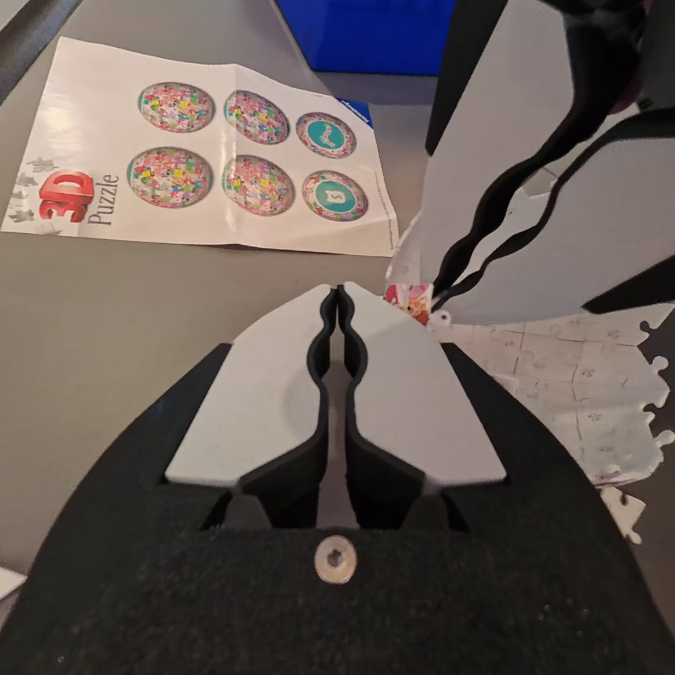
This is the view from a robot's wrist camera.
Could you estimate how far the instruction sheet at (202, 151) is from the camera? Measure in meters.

0.212 m

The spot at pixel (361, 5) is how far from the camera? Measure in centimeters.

23.2 cm

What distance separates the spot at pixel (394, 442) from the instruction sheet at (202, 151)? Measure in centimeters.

21.8 cm

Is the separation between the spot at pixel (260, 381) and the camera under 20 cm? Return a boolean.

true

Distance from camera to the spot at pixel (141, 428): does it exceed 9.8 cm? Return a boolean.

false

